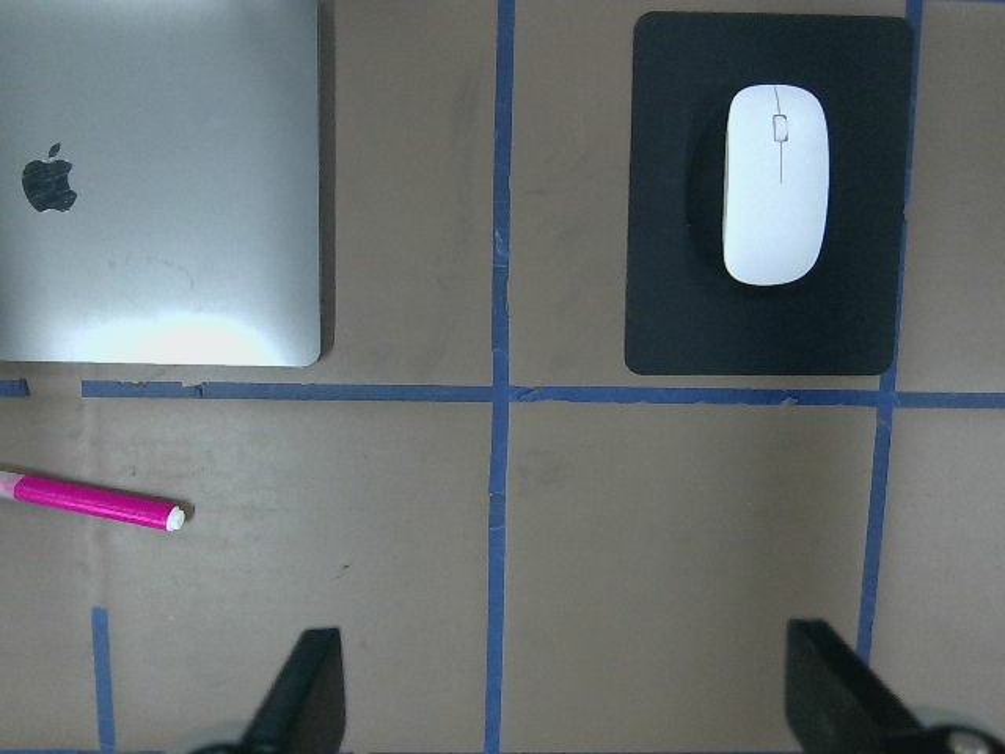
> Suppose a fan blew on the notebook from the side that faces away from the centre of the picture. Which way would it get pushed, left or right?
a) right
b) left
a
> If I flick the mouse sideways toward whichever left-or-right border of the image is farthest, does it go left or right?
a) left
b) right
a
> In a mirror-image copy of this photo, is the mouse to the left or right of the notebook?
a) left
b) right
a
